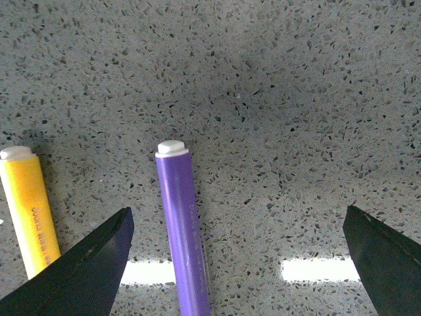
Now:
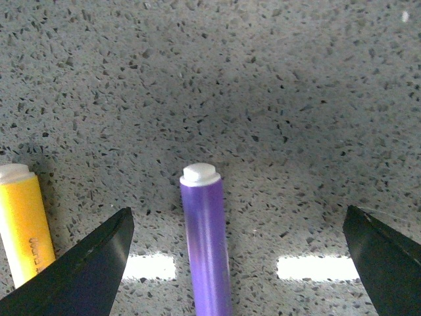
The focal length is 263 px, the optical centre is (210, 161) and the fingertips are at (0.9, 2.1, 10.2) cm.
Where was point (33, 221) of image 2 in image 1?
[35, 195]
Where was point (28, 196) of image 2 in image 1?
[30, 173]
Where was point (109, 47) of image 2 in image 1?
[95, 47]
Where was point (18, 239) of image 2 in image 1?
[22, 208]
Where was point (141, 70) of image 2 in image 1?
[121, 65]
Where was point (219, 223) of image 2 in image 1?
[189, 188]
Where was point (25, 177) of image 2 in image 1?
[28, 157]
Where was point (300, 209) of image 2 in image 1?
[260, 178]
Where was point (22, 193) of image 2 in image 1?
[24, 171]
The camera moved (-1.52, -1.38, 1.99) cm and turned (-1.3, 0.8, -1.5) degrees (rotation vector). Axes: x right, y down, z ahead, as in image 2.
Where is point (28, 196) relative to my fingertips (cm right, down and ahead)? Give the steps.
In image 1: (30, 173)
Lens distortion: small
With the camera's turn undone = (30, 173) rotated by (1.3, -0.8, 1.5) degrees = (24, 162)
Parallax in y = 162 - 196 = -34 px
Pixels from centre = 162 - 161 = 1 px
Depth = (focal length * move down - pixels from centre * move ahead) / parallax = (263 * (-1.38) - 1 * 1.99) / (-34) = (-362.94 - 1.99) / (-34) = -364.93 / (-34) = 10.7 cm
Right of the camera = (x - centre x) * depth / focal length = (28 - 210) * 10.7 / 263 = -7.4 cm
Down from the camera = (y - centre y) * depth / focal length = (196 - 161) * 10.7 / 263 = 1.4 cm
From the fingertips = (right, down, depth) - fingertips = (-7.4, 1.4, 10.7) - (0.9, 2.1, 10.2) = (-8.3, -0.7, 0.5) cm
Between the fingers? no
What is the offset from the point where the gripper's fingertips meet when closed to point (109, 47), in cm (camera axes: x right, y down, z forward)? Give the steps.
In image 1: (95, 47)
Lens distortion: small
With the camera's turn undone = (95, 47) rotated by (1.3, -0.8, 1.5) degrees = (93, 36)
Parallax in x = 93 - 109 = -16 px
Pixels from centre = 93 - 210 = -117 px
Depth = (focal length * move right - pixels from centre * move ahead) / parallax = (263 * (-1.52) - (-117) * 1.99) / (-16) = (-399.76 - (-232.83)) / (-16) = -166.93 / (-16) = 10.4 cm
Right of the camera = (x - centre x) * depth / focal length = (109 - 210) * 10.4 / 263 = -4.0 cm
Down from the camera = (y - centre y) * depth / focal length = (47 - 161) * 10.4 / 263 = -4.5 cm
From the fingertips = (right, down, depth) - fingertips = (-4.0, -4.5, 10.4) - (0.9, 2.1, 10.2) = (-4.9, -6.6, 0.2) cm
Between the fingers? no
